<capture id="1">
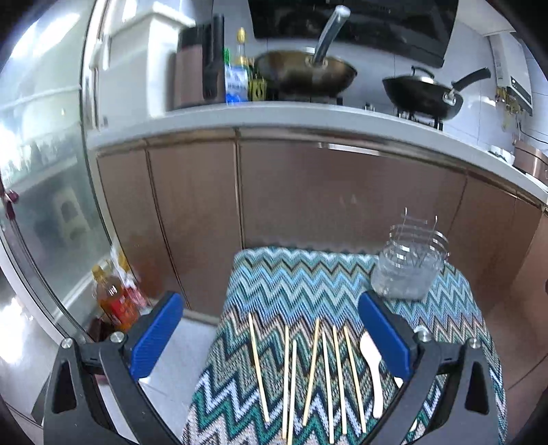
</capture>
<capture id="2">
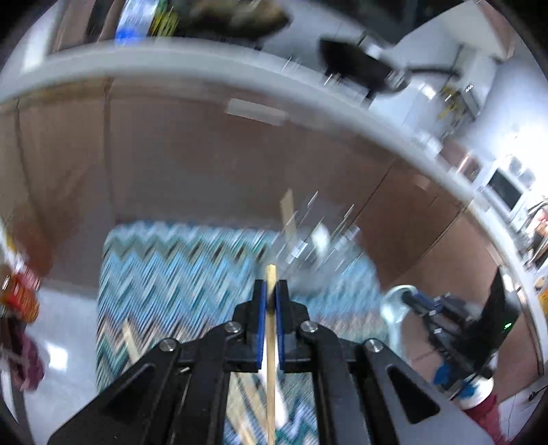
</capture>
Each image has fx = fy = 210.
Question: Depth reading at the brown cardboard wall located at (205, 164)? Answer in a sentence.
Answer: The distance from the camera to the brown cardboard wall located at (205, 164) is 0.328 meters.

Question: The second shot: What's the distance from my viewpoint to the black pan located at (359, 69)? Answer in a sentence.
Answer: The depth at the black pan located at (359, 69) is 0.415 meters.

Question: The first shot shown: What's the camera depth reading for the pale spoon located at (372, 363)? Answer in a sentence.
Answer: The pale spoon located at (372, 363) appears at a camera distance of 0.255 meters.

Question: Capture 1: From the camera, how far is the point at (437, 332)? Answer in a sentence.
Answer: The camera sees the point at (437, 332) at a depth of 0.280 meters.

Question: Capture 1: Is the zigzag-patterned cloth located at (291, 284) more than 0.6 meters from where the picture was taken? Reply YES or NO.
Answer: NO.

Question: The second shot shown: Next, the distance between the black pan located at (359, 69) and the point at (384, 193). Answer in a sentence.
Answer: The estimated distance from the point at (384, 193) to the black pan located at (359, 69) is 0.359 meters.

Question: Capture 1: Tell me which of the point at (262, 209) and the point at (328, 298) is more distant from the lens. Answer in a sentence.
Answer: Between the point at (262, 209) and the point at (328, 298), the object deeper in the scene is the point at (262, 209).

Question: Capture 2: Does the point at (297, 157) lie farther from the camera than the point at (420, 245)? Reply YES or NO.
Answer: NO.

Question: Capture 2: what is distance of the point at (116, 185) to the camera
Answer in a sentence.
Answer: The depth at the point at (116, 185) is 0.307 meters.

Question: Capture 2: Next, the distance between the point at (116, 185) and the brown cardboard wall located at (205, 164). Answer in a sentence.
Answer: Going straight from the point at (116, 185) to the brown cardboard wall located at (205, 164) covers 0.181 meters.

